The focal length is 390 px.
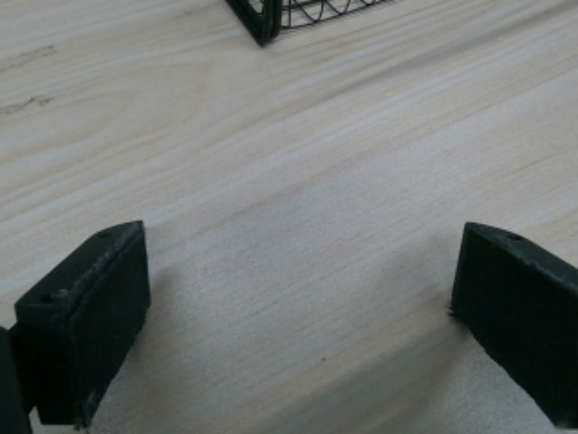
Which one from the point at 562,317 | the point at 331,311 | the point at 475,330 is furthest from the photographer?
the point at 331,311

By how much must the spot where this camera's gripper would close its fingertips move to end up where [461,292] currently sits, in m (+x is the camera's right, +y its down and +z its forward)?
(0.044, 0.013, -0.004)

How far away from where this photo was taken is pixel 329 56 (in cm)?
19.9

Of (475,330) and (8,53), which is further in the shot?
(8,53)

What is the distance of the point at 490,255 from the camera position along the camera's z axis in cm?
9.3

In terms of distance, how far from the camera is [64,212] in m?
0.148

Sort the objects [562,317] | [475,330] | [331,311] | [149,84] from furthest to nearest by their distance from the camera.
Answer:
[149,84] > [331,311] > [475,330] > [562,317]

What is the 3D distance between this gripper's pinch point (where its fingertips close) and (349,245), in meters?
0.042

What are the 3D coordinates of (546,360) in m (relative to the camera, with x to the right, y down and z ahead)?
(0.050, 0.028, 0.079)

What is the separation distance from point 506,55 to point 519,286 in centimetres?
17.0

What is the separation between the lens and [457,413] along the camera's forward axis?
0.119m

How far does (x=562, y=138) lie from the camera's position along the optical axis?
0.604 feet

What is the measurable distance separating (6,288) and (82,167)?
58mm

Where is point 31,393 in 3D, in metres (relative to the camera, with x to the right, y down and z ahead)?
(-0.045, 0.031, 0.066)

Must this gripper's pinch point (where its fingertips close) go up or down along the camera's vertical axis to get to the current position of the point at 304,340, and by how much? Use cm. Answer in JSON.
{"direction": "down", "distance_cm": 3.4}

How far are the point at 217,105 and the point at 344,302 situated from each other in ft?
0.342

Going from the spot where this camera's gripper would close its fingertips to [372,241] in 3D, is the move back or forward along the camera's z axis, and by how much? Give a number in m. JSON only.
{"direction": "forward", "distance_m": 0.038}

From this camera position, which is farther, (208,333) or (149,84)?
(149,84)

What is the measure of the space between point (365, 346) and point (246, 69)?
0.450ft

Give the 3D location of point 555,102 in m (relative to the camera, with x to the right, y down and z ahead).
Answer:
(0.128, -0.055, 0.194)

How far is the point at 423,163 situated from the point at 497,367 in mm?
88

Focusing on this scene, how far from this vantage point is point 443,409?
4.93 inches

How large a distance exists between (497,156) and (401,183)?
0.047m

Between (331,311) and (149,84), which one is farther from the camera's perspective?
(149,84)

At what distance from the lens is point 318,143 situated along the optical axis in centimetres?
17.3

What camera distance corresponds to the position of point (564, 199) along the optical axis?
0.553ft

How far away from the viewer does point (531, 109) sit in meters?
0.191
